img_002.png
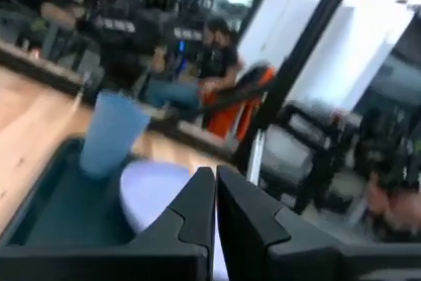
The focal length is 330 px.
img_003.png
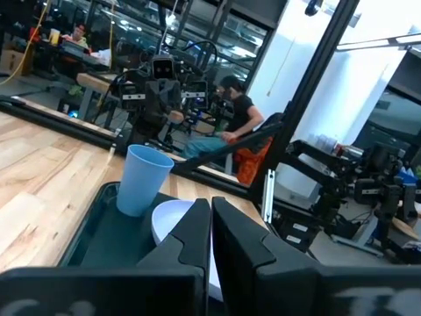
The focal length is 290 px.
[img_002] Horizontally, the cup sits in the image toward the left.
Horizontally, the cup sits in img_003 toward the left.
